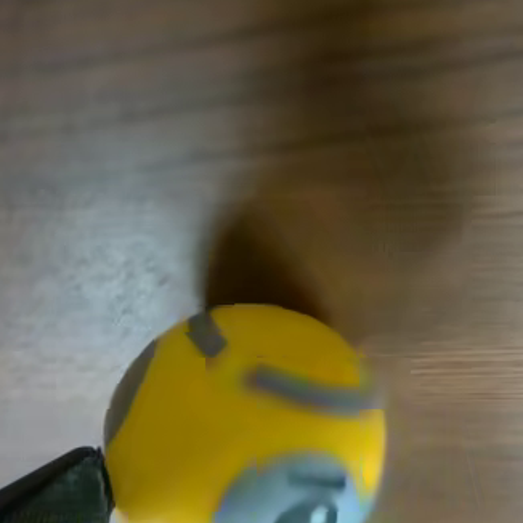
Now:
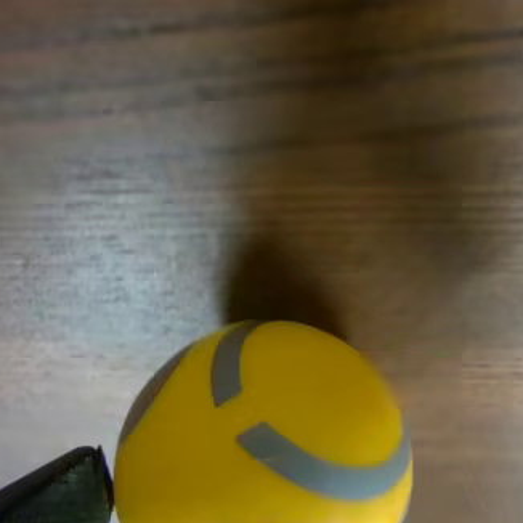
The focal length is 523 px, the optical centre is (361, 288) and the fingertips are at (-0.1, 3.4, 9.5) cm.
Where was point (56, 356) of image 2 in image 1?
[27, 362]
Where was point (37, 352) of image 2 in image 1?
[8, 359]
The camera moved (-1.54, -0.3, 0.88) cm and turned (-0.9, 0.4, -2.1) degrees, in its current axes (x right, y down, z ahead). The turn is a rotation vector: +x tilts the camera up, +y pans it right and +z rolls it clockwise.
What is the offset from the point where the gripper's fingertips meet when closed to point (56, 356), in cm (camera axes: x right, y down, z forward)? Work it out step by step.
Match in image 1: (27, 362)
Lens distortion: small
Corrected for the turn = (27, 362) rotated by (0.9, -0.4, 2.1) degrees = (20, 342)
Parallax in x = 20 - 56 = -36 px
Pixels from centre = 20 - 361 = -341 px
Depth = (focal length × move right - pixels from centre × move ahead) / parallax = (523 × (-1.54) - (-341) × 0.88) / (-36) = (-805.42 - (-300.08)) / (-36) = -505.34 / (-36) = 14.0 cm
Right of the camera = (x - centre x) × depth / focal length = (56 - 361) × 14.0 / 523 = -8.2 cm
Down from the camera = (y - centre y) × depth / focal length = (356 - 288) × 14.0 / 523 = 1.8 cm
Offset = (right, down, depth) - fingertips = (-8.2, 1.8, 14.0) - (-0.1, 3.4, 9.5) = (-8.1, -1.6, 4.5) cm
Between the fingers? no
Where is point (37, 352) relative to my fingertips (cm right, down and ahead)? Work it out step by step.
Match in image 1: (8, 359)
Lens distortion: small
Corrected for the turn = (8, 359) rotated by (0.9, -0.4, 2.1) degrees = (1, 338)
Parallax in x = 1 - 37 = -36 px
Pixels from centre = 1 - 361 = -360 px
Depth = (focal length × move right - pixels from centre × move ahead) / parallax = (523 × (-1.54) - (-360) × 0.88) / (-36) = (-805.42 - (-316.8)) / (-36) = -488.62 / (-36) = 13.6 cm
Right of the camera = (x - centre x) × depth / focal length = (37 - 361) × 13.6 / 523 = -8.4 cm
Down from the camera = (y - centre y) × depth / focal length = (352 - 288) × 13.6 / 523 = 1.7 cm
Offset = (right, down, depth) - fingertips = (-8.4, 1.7, 13.6) - (-0.1, 3.4, 9.5) = (-8.3, -1.7, 4.1) cm
Between the fingers? no
